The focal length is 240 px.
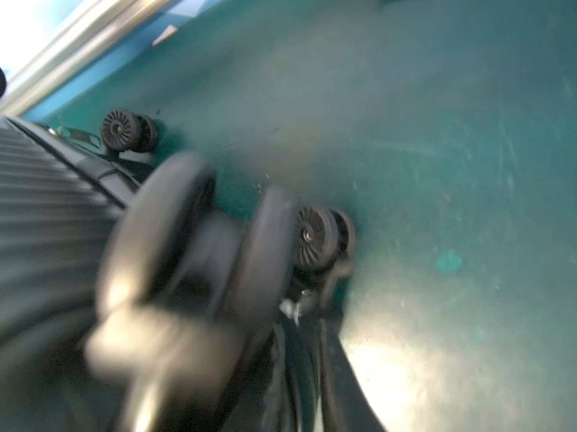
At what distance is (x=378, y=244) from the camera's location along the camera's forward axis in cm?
20.7

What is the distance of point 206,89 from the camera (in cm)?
29.3

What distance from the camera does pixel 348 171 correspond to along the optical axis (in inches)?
8.58

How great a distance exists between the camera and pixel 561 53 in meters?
0.154

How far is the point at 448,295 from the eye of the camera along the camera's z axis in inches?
7.32

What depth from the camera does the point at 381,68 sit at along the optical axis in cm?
20.3

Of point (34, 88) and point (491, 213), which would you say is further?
point (34, 88)

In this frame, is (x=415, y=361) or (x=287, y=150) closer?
(x=415, y=361)

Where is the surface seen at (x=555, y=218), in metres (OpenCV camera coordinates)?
(0.178, 0.002, 0.158)

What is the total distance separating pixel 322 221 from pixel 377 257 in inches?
2.45

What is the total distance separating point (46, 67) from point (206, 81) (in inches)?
9.35

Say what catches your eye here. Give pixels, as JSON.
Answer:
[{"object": "caster wheels", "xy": [315, 238]}]

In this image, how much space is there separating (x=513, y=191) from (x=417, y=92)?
0.319 ft

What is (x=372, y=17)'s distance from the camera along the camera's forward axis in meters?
0.205

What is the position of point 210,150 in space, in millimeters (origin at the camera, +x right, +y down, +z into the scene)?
(-93, -74, 292)

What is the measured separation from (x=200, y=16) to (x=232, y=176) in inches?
7.64

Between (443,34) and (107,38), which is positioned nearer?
(443,34)

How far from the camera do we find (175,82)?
316 mm
